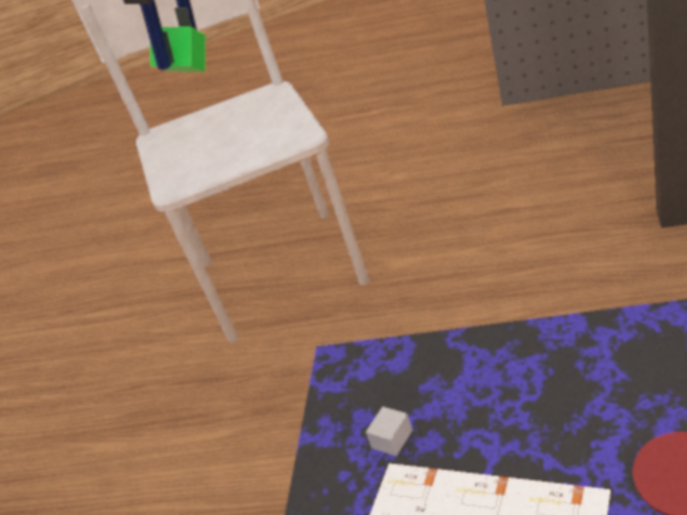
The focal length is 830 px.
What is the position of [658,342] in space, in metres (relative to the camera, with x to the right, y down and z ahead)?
(0.323, 0.087, 0.825)

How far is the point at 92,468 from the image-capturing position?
6.638 feet

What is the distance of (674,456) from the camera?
2.345ft

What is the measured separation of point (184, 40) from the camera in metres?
0.712

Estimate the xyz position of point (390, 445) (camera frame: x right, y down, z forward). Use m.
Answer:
(0.046, 0.181, 0.801)

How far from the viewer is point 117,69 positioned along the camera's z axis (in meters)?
2.162

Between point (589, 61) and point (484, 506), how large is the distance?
224.2cm

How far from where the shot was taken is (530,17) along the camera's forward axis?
2.612m

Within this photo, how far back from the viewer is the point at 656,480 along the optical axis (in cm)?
70.2

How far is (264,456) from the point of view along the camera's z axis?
74.84 inches

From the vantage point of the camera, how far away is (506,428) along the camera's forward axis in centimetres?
79.7

